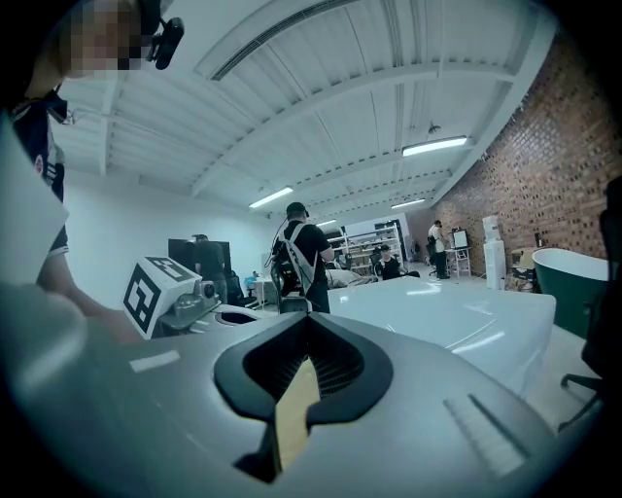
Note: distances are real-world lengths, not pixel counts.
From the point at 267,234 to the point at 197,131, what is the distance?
138.57 inches

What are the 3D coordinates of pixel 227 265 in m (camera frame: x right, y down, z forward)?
(-1.829, 0.472, 3.012)

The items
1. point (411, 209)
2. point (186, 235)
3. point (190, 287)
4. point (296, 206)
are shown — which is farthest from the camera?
point (411, 209)

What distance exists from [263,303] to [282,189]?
2.775 meters

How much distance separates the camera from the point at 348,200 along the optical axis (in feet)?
14.382

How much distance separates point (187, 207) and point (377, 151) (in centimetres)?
410.0

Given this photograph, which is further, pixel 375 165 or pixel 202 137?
pixel 375 165

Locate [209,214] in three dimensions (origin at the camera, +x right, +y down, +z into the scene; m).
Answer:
(-2.373, -0.693, 3.046)

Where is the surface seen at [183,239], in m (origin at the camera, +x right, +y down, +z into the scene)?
(-2.367, -0.076, 2.246)

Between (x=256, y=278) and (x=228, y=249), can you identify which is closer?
(x=228, y=249)

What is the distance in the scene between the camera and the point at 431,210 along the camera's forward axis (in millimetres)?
3994

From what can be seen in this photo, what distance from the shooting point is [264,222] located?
4701mm

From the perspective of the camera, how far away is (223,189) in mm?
3060

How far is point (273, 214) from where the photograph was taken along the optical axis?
514.4 centimetres

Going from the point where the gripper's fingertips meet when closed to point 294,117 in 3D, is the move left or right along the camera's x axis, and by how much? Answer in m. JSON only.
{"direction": "left", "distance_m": 0.176}

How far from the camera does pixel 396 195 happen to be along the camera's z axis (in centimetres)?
415.7

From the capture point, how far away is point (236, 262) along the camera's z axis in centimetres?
354.2

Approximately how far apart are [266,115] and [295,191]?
2046 millimetres

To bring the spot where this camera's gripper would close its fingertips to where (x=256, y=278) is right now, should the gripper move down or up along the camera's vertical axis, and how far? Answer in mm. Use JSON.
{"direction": "down", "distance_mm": 887}

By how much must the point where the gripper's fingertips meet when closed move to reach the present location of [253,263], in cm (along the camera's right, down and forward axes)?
(-162.0, 49.8, 392.3)

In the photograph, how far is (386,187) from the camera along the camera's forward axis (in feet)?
12.775

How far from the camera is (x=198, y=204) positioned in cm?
282.2

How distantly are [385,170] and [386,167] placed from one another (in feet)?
0.395

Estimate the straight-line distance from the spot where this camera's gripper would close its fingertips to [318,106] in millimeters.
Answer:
2063

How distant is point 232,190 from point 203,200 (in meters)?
0.739

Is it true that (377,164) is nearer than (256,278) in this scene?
Yes

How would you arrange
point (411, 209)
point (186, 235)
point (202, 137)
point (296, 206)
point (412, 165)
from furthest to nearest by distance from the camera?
point (411, 209) → point (412, 165) → point (186, 235) → point (202, 137) → point (296, 206)
